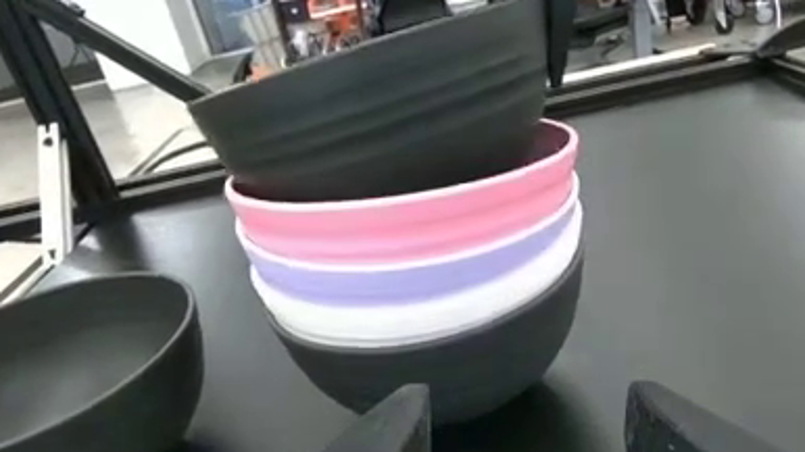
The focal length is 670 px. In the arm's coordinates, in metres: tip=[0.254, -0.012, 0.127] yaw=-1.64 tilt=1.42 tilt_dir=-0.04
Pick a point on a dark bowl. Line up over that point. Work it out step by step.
Dark bowl: at (441, 363)
Going straight down, the gripper lands: below the image
Gap right in the image ≈ -0.036 m
Gap up in the image ≈ 0.127 m
Image right, in the arm's axes = (cos(yaw), sin(yaw)) = (cos(-1.64), sin(-1.64)) = (-0.069, -0.998)
Image up, in the arm's axes = (-sin(yaw), cos(yaw)) = (0.998, -0.069)
Move = gap right × image right + gap up × image up = -0.036 × (-0.069, -0.998) + 0.127 × (0.998, -0.069) = (0.129, 0.027) m
Goal = tip + move = (0.254, -0.012) + (0.129, 0.027) = (0.383, 0.015) m
Distance to move = √(0.129² + 0.027²) = 0.132 m
Lined up before the move (within 0.02 m)? 0.132 ≥ 0.02, so no
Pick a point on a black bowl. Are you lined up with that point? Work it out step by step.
Black bowl: at (378, 109)
Going straight down, the gripper lands: below the image
Gap right in the image ≈ -0.037 m
Gap up in the image ≈ 0.140 m
Image right, in the arm's axes = (cos(yaw), sin(yaw)) = (cos(-1.64), sin(-1.64)) = (-0.069, -0.998)
Image up, in the arm's axes = (-sin(yaw), cos(yaw)) = (0.998, -0.069)
Move = gap right × image right + gap up × image up = -0.037 × (-0.069, -0.998) + 0.140 × (0.998, -0.069) = (0.142, 0.027) m
Goal = tip + move = (0.254, -0.012) + (0.142, 0.027) = (0.396, 0.015) m
Distance to move = √(0.142² + 0.027²) = 0.145 m
Lined up (within 0.02 m)? 0.145 ≥ 0.02, so no
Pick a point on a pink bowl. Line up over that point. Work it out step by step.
Pink bowl: at (420, 213)
Going straight down, the gripper lands: below the image
Gap right in the image ≈ -0.030 m
Gap up in the image ≈ 0.127 m
Image right, in the arm's axes = (cos(yaw), sin(yaw)) = (cos(-1.64), sin(-1.64)) = (-0.069, -0.998)
Image up, in the arm's axes = (-sin(yaw), cos(yaw)) = (0.998, -0.069)
Move = gap right × image right + gap up × image up = -0.030 × (-0.069, -0.998) + 0.127 × (0.998, -0.069) = (0.129, 0.021) m
Goal = tip + move = (0.254, -0.012) + (0.129, 0.021) = (0.383, 0.009) m
Distance to move = √(0.129² + 0.021²) = 0.131 m
Lined up before the move (within 0.02 m)? 0.131 ≥ 0.02, so no
